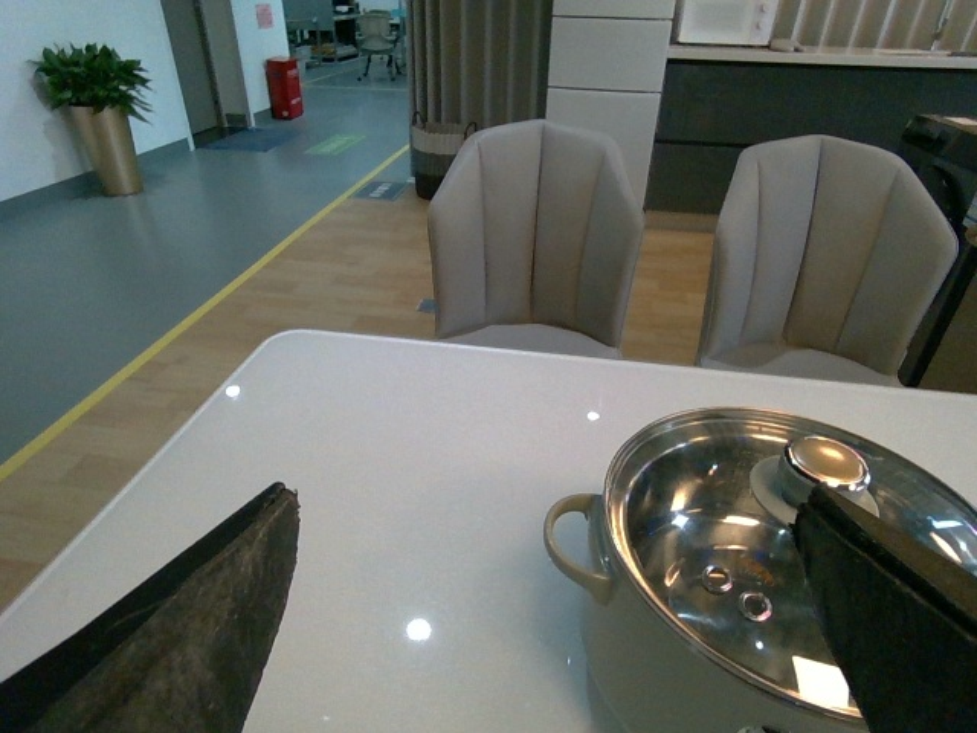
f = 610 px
Query: How far does the pot at x=673, y=640 lie from the point of view of this shot?
Result: Close to 31.4 cm.
Query: What left-right and up-down translation of the end effector aligns it with the pot at x=673, y=640, leaving depth alone?
Result: The offset is 8.8 cm right and 20.6 cm down.
